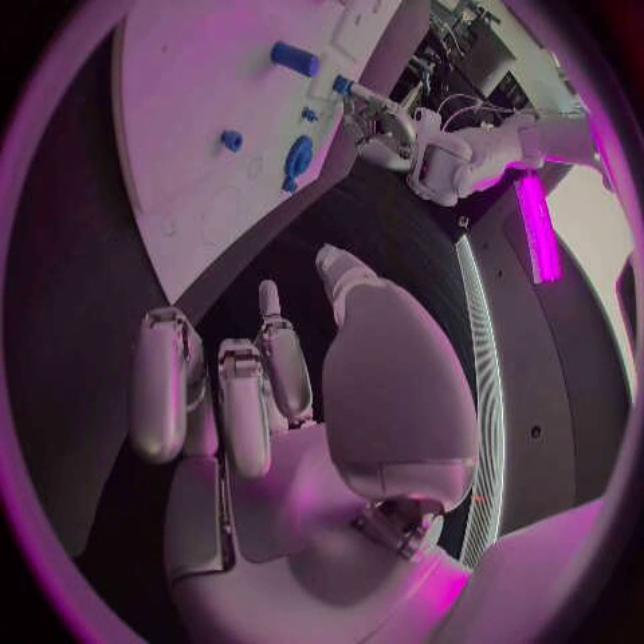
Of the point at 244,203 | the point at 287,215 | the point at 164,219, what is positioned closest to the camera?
the point at 164,219

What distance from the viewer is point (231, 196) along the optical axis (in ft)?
0.558

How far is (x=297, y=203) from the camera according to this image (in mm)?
397

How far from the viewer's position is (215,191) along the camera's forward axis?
141 millimetres

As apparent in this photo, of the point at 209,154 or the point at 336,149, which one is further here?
the point at 336,149

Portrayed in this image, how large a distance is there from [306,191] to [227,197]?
11.30 inches

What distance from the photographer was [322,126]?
248mm

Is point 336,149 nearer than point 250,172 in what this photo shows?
No

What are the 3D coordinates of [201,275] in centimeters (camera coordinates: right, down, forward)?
(-15.5, -4.9, 21.0)

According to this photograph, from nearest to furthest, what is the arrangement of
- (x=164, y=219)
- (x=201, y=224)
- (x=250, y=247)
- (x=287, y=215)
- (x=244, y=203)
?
(x=164, y=219)
(x=201, y=224)
(x=244, y=203)
(x=250, y=247)
(x=287, y=215)

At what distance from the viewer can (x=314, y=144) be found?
0.268 metres

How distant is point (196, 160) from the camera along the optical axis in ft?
0.326

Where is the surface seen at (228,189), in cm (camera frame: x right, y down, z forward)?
(-9.4, -11.2, 15.8)

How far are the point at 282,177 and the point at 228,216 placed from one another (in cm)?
11.6

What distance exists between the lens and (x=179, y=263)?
0.147m

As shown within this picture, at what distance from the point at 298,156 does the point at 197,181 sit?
0.175 metres

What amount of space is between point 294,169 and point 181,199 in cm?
19.5

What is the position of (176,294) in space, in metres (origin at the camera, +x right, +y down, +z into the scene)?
(-0.159, -0.024, 0.166)

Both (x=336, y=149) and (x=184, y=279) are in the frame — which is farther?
(x=336, y=149)

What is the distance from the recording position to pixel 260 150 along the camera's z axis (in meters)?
0.164

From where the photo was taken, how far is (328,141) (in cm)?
30.9

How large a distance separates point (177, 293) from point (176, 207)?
0.088 meters
